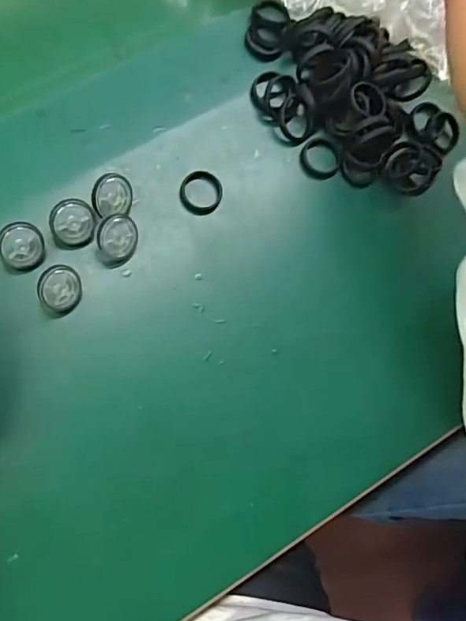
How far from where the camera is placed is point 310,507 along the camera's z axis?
281mm

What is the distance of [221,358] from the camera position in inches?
11.41

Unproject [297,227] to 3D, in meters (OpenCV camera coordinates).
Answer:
(0.038, -0.049, 0.322)

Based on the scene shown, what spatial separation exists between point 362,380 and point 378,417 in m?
0.025

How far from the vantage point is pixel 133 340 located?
0.285 metres

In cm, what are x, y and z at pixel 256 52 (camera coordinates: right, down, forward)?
(1.1, -15.9, 33.5)

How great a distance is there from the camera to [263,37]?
33.5 cm

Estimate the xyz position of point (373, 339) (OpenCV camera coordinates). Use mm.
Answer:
(86, 21, 316)

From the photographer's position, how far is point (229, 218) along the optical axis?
0.309 metres

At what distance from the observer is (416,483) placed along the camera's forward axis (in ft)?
1.865

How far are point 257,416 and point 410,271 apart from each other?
0.136 meters

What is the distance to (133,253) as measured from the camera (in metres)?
0.288

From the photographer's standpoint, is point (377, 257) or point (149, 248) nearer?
point (149, 248)

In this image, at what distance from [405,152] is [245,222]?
11.6 cm

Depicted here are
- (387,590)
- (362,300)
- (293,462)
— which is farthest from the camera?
(387,590)

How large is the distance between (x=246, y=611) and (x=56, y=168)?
0.346m

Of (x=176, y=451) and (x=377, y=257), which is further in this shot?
(x=377, y=257)

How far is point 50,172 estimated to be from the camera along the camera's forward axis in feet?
0.926

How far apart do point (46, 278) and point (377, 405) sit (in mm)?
210

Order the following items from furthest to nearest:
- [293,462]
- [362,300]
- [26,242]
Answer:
[362,300]
[293,462]
[26,242]

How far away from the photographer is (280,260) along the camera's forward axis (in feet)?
1.035

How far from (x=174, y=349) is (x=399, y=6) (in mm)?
250

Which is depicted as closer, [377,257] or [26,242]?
[26,242]
